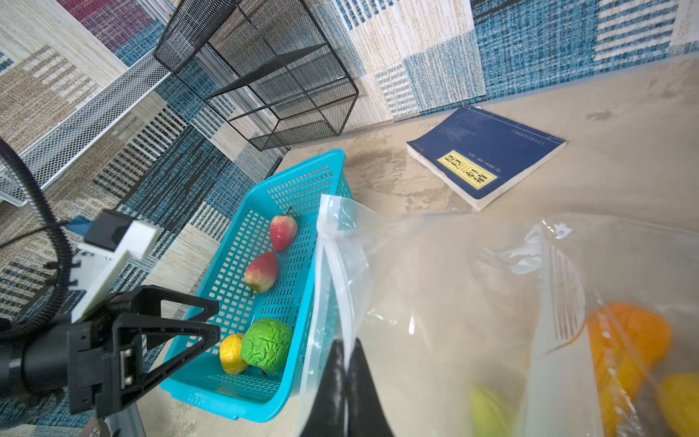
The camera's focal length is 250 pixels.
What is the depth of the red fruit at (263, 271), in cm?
44.2
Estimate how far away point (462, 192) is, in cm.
34.0
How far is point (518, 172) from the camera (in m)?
0.31
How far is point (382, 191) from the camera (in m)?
0.46
